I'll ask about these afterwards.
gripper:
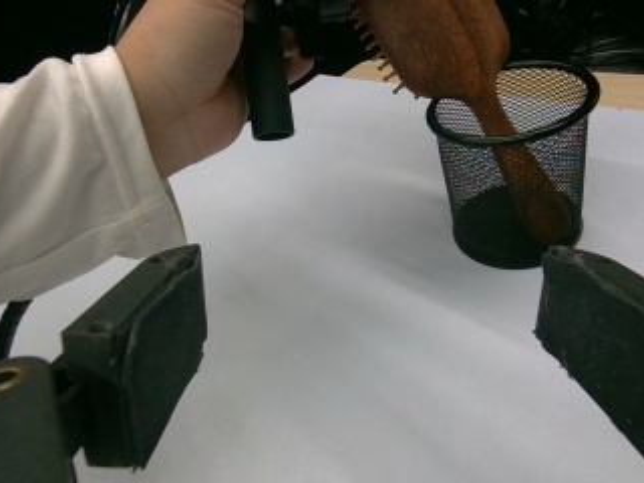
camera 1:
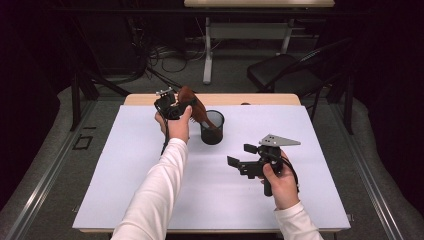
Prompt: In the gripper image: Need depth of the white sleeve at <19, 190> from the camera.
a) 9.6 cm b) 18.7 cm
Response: b

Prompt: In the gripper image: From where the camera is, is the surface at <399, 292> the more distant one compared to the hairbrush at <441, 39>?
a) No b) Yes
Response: b

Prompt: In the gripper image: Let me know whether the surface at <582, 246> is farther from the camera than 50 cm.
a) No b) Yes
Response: a

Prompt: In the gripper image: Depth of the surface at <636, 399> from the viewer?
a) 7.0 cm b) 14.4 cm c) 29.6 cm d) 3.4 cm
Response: a

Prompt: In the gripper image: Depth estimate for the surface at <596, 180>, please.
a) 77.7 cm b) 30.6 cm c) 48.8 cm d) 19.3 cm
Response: b

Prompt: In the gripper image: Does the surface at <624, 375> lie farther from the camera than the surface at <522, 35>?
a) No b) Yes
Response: a

